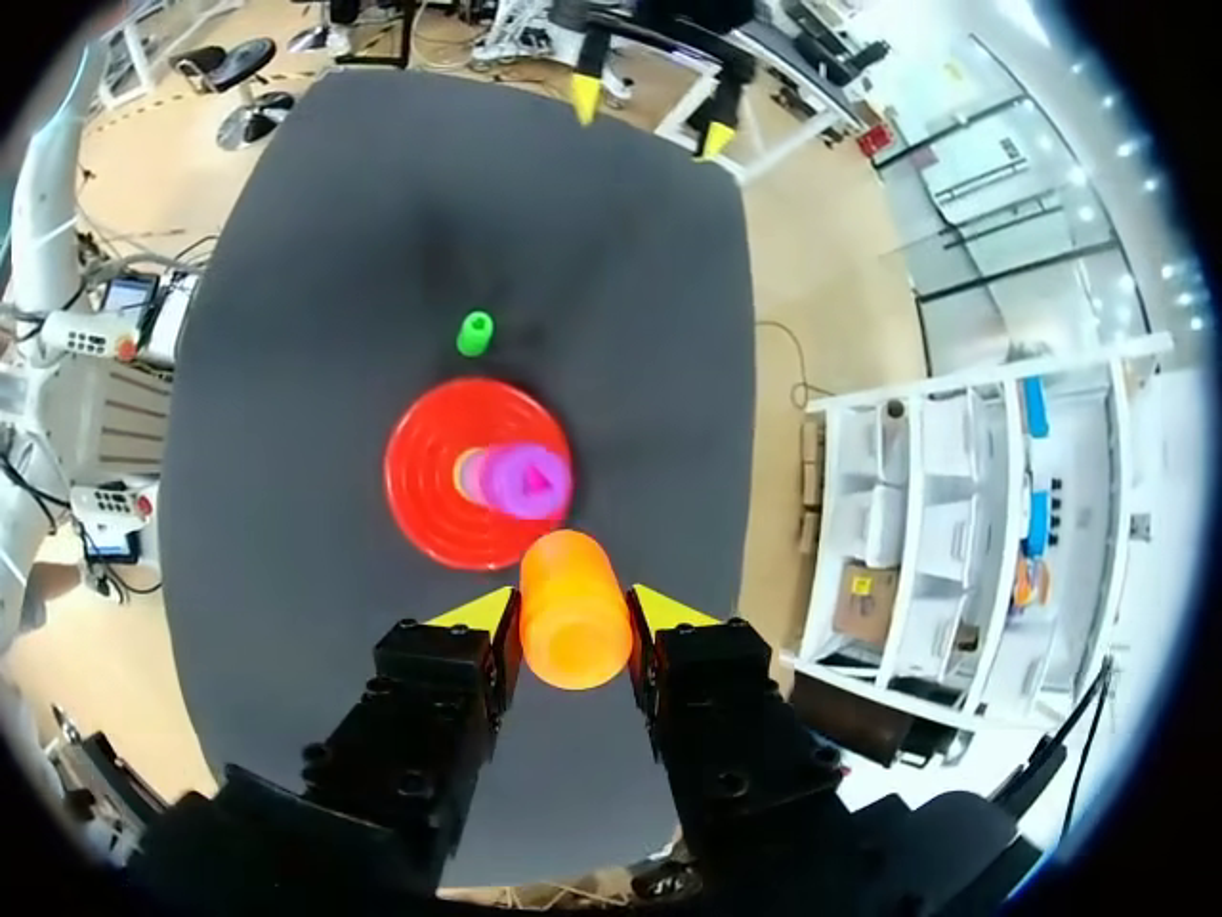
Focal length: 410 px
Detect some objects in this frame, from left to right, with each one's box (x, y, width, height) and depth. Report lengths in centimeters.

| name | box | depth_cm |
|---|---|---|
| red plate | [384, 378, 187, 193] | 33.4 |
| green cylinder | [456, 311, 39, 46] | 31.8 |
| purple cylinder | [458, 443, 115, 77] | 16.9 |
| cardboard box | [798, 510, 23, 46] | 140.7 |
| cardboard box | [802, 462, 21, 46] | 142.0 |
| cardboard box | [802, 418, 21, 44] | 145.2 |
| cardboard box | [832, 562, 67, 86] | 122.7 |
| white storage bin | [832, 485, 75, 84] | 120.2 |
| white storage bin | [836, 409, 46, 71] | 131.4 |
| white storage bin | [878, 401, 33, 86] | 116.9 |

